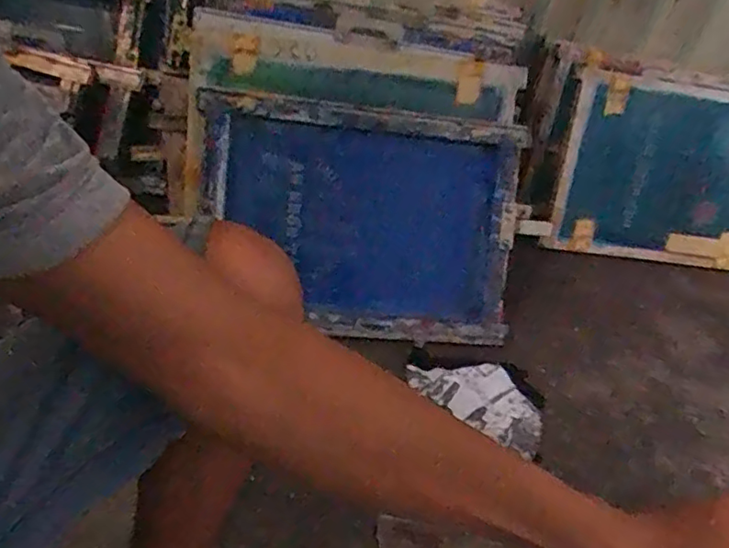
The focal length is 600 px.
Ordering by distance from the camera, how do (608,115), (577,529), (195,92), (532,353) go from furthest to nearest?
(608,115) → (532,353) → (195,92) → (577,529)

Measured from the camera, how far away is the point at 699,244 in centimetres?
134.4

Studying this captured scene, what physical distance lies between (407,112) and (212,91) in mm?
312

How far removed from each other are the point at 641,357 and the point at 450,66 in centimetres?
62.4

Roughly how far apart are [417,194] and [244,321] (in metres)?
0.727

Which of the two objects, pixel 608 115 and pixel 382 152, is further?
pixel 608 115

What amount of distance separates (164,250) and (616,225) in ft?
4.109

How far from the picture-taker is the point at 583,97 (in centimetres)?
126.0

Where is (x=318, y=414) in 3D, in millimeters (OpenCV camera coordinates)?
(-26, 80, 340)

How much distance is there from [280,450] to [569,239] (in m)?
1.117

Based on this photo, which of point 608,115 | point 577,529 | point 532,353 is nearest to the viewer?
point 577,529

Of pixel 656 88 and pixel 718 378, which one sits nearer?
pixel 718 378

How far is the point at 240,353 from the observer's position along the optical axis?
33.4 centimetres

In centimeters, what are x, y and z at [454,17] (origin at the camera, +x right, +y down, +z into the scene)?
(15.9, -45.4, 106.3)

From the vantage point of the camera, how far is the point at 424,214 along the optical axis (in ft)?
3.415

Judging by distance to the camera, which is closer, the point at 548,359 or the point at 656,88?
the point at 548,359

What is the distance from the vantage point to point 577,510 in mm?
329

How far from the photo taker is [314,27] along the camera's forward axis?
3.330 ft

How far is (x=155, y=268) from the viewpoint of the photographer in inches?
12.27

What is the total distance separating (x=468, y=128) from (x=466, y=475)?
2.571ft

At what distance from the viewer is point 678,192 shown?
4.300 feet

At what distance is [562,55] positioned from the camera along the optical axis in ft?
4.256

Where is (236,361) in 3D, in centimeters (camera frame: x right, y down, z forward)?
(-7.1, 4.9, 33.2)
